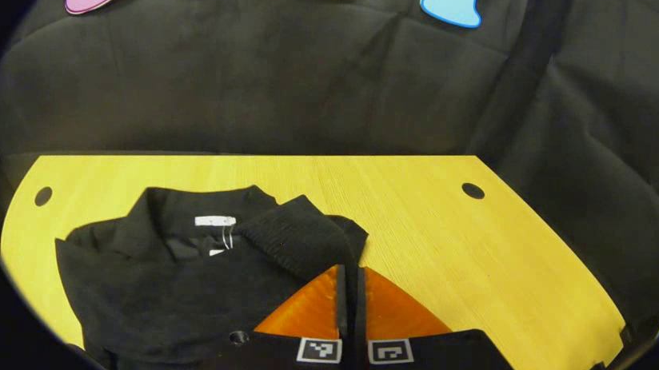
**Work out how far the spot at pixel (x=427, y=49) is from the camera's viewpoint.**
That's 0.421 m.

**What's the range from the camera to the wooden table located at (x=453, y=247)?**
Looks like 0.320 m.

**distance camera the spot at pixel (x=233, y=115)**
The depth is 0.440 m.

